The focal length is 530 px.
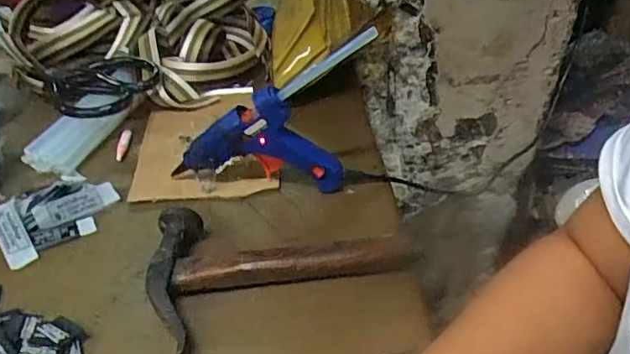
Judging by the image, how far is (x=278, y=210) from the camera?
1.468 feet

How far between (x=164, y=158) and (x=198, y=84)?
11.5cm

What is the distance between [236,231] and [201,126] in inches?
6.10

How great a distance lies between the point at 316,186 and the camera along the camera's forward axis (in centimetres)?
46.0

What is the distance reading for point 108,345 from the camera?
352mm

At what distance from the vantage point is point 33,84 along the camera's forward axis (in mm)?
585

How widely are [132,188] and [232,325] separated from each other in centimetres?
17.7

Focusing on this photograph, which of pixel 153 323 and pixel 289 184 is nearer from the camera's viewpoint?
pixel 153 323

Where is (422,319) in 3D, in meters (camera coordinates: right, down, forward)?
(0.073, 0.097, 0.362)

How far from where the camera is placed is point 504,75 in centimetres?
55.4

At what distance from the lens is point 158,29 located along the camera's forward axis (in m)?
0.642

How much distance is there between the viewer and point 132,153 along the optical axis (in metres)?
0.514

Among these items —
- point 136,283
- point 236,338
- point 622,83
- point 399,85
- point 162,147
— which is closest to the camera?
point 236,338

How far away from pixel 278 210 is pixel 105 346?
0.536 ft

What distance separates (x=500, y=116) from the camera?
0.586 meters

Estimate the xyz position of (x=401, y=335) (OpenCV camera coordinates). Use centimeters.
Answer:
(5.7, 10.4, 35.0)

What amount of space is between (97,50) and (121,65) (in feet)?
0.475

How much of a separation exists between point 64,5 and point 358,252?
62.9cm

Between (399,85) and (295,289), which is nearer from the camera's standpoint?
(295,289)

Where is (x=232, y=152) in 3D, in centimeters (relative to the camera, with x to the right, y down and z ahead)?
(-6.7, -2.0, 43.8)

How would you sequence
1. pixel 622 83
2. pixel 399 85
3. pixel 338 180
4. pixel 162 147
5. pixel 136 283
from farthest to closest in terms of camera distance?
1. pixel 622 83
2. pixel 399 85
3. pixel 162 147
4. pixel 338 180
5. pixel 136 283

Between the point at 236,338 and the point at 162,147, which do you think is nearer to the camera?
the point at 236,338

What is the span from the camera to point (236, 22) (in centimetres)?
68.7
